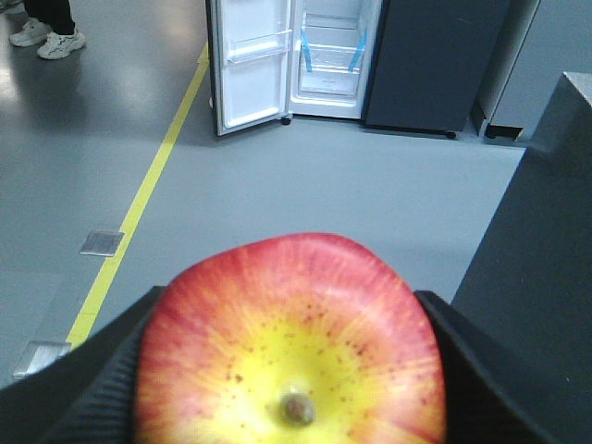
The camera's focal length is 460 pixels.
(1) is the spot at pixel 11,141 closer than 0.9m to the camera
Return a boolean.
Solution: false
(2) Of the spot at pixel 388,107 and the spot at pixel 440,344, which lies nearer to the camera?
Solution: the spot at pixel 440,344
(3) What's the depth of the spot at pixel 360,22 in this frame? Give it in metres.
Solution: 2.31m
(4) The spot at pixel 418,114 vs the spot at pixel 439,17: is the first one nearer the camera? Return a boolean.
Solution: false
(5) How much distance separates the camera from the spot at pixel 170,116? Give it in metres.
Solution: 2.24m
